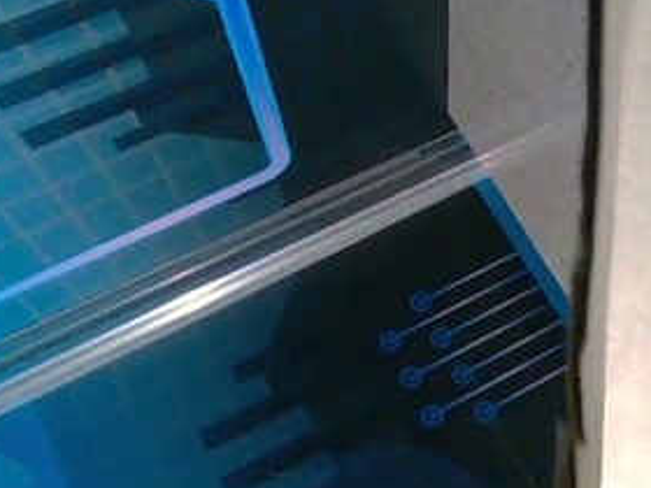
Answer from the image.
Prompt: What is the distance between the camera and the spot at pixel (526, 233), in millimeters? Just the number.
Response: 768

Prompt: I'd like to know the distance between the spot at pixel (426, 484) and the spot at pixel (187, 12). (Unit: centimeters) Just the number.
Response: 39.6

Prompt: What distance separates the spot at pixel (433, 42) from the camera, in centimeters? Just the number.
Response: 67.8

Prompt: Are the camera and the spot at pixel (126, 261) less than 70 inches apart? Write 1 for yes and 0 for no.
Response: 1

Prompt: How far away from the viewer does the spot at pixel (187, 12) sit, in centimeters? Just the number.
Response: 55.8

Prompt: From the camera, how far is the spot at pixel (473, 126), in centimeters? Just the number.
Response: 71.7

